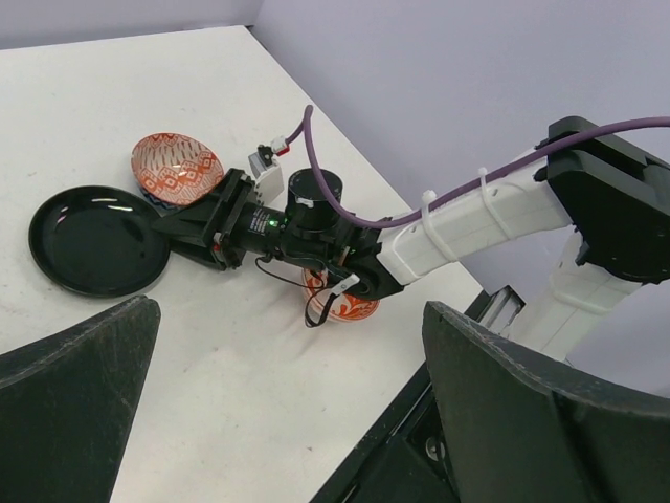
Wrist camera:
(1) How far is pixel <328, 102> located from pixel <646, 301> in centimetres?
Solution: 65.5 centimetres.
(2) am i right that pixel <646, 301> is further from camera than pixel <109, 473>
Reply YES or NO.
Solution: YES.
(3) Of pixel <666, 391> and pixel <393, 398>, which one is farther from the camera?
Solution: Pixel <666, 391>.
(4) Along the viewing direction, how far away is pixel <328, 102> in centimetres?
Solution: 92.2 centimetres.
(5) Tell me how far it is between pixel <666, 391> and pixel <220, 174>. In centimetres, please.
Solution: 78.5 centimetres.
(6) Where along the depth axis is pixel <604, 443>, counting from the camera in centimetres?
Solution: 6.0 centimetres.
